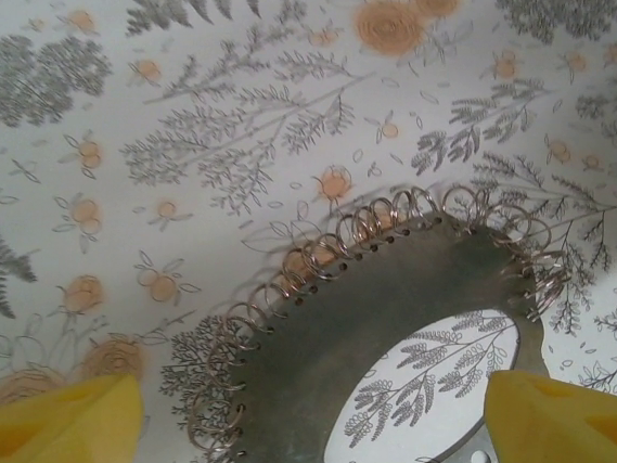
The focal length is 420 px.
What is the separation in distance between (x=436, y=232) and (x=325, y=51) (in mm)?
132

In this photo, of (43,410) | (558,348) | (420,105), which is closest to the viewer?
(43,410)

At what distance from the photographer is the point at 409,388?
197 millimetres

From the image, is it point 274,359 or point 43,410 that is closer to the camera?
point 43,410

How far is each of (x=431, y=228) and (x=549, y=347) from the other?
0.268 feet

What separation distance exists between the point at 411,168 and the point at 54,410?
20.4 cm

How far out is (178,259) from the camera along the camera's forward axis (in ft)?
0.698

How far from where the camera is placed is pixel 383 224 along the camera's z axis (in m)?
0.224

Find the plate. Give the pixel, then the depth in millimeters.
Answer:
(388, 301), 209 millimeters

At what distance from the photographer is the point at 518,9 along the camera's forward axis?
0.925 feet

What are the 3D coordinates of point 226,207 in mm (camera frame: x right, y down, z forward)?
(-44, -13, 224)

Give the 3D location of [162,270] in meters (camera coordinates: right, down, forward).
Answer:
(-0.073, 0.020, 0.211)

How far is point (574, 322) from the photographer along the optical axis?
0.693ft

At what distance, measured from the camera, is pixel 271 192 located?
0.748 feet

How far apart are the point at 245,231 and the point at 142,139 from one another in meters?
0.081

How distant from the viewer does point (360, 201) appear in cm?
22.9

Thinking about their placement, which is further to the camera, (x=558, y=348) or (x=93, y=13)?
(x=93, y=13)

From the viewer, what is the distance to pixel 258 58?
0.848 ft
